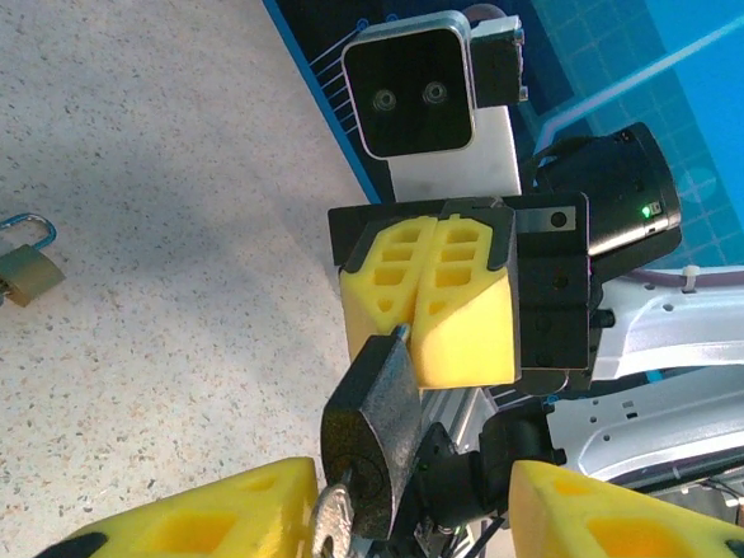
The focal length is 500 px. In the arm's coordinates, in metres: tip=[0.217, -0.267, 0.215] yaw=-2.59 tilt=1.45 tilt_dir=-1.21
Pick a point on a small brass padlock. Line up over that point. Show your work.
Small brass padlock: pixel (29, 273)
Where the gripper would land: (397, 491)
Offset right in the picture ≈ -0.057 m
Offset up in the picture ≈ 0.142 m
Picture right, in the arm's axes = (cos(yaw), sin(yaw)) = (cos(-2.59), sin(-2.59)) = (-0.852, -0.524)
Picture up, in the arm's axes = (-sin(yaw), cos(yaw)) = (0.524, -0.852)
Move = offset right · picture right + offset up · picture up = -0.057 · (-0.852, -0.524) + 0.142 · (0.524, -0.852) = (0.123, -0.091) m
Goal = tip + move = (0.217, -0.267) + (0.123, -0.091) = (0.340, -0.358) m
Distance to move = √(0.123² + (-0.091)²) = 0.153 m
Lined up before moving (within 0.02 m)? 0.153 ≥ 0.02, so no
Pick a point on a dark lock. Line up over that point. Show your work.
Dark lock: pixel (371, 418)
Where the gripper would land: (397, 491)
Offset right in the picture ≈ -0.017 m
Offset up in the picture ≈ 0.006 m
Picture right, in the arm's axes = (cos(yaw), sin(yaw)) = (cos(-2.59), sin(-2.59)) = (-0.852, -0.524)
Picture up, in the arm's axes = (-sin(yaw), cos(yaw)) = (0.524, -0.852)
Move = offset right · picture right + offset up · picture up = -0.017 · (-0.852, -0.524) + 0.006 · (0.524, -0.852) = (0.018, 0.004) m
Goal = tip + move = (0.217, -0.267) + (0.018, 0.004) = (0.235, -0.263) m
Distance to move = √(0.018² + 0.004²) = 0.018 m
Lined up before moving (within 0.02 m)? 0.018 < 0.02, so yes
